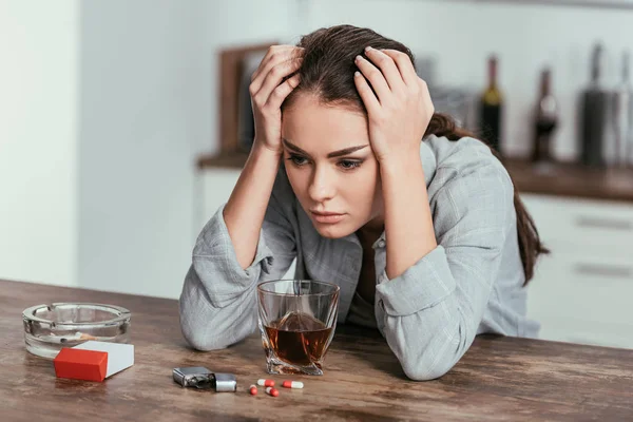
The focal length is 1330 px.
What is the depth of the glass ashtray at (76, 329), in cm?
148.8
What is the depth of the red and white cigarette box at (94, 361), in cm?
138.3
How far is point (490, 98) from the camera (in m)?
3.260
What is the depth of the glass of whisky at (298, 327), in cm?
140.7
